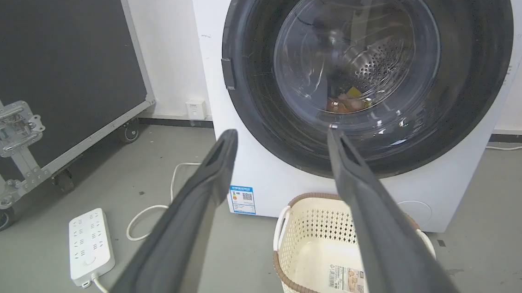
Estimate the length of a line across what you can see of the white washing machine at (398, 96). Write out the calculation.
Actual span ≈ 60.4 cm
Edge pixels: (209, 96), (506, 96)
Span in the image = 506 − 209 = 297 px
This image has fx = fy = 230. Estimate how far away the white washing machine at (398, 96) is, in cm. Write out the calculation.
Distance = focal length × actual span / span in the image = 230 × 60.4 / 297 = 46.8 cm
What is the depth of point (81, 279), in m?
0.531
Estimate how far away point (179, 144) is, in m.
1.117
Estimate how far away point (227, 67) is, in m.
0.439
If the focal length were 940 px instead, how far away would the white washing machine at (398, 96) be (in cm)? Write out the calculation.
Distance = focal length × actual span / span in the image = 940 × 60.4 / 297 = 191.2 cm
